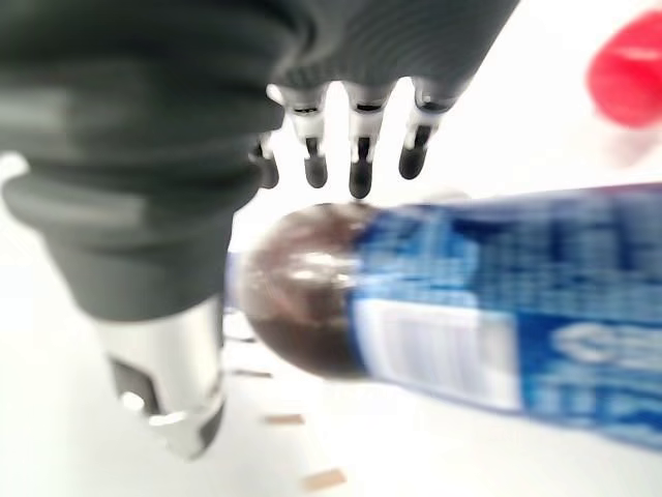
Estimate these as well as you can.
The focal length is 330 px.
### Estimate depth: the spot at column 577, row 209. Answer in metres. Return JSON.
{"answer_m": 0.073}

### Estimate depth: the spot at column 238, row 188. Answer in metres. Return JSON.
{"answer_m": 0.066}

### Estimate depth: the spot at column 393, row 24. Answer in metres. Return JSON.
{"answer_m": 0.066}

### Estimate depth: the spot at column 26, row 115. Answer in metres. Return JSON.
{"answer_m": 0.045}

